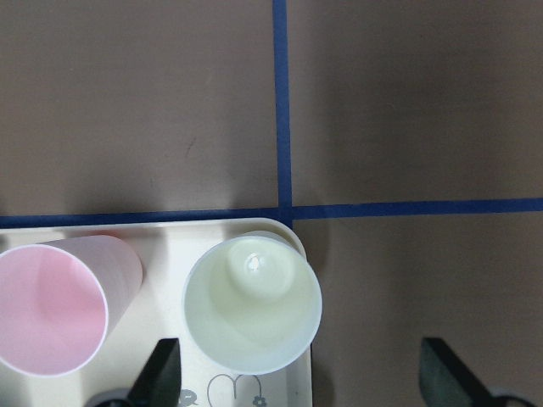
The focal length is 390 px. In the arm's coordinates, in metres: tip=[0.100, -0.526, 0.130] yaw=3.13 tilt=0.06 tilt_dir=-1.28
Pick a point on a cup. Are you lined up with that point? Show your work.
Cup: at (69, 288)
Going straight down, the gripper lands at: (295, 276)
Offset right in the image ≈ -0.161 m
Offset up in the image ≈ -0.005 m
Image right, in the arm's axes = (cos(yaw), sin(yaw)) = (cos(3.13), sin(3.13)) = (-1.000, 0.012)
Image up, in the arm's axes = (-sin(yaw), cos(yaw)) = (-0.012, -1.000)
Move = offset right · image right + offset up · image up = -0.161 · (-1.000, 0.012) + (-0.005) · (-0.012, -1.000) = (0.161, 0.003) m
Target = tip + move = (0.100, -0.526) + (0.161, 0.003) = (0.261, -0.523) m
Length of the move = √(0.161² + 0.003²) = 0.161 m
Lined up (within 0.02 m)? 0.161 ≥ 0.02, so no
